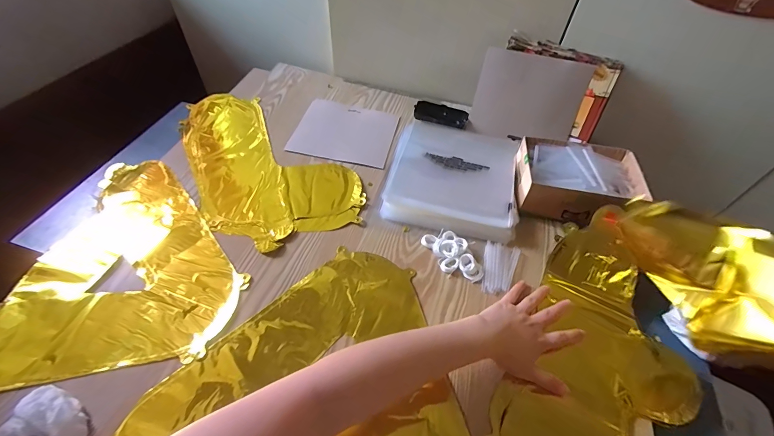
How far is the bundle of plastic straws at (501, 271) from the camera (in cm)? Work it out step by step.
Endpoints: (501, 243), (489, 293)
Real span ≈ 7.6 cm
Span in the image = √((501 - 489)² + (293 - 243)²) = 51 px
Focal length ≈ 350 px
Depth = focal length × real span / span in the image = 350 × 7.6 / 51 = 52.2 cm
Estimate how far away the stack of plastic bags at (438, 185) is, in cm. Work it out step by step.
Endpoints: (383, 188), (518, 216)
Real span ≈ 24.5 cm
Span in the image = √((518 - 383)² + (216 - 188)²) = 138 px
Depth = focal length × real span / span in the image = 350 × 24.5 / 138 = 62.1 cm
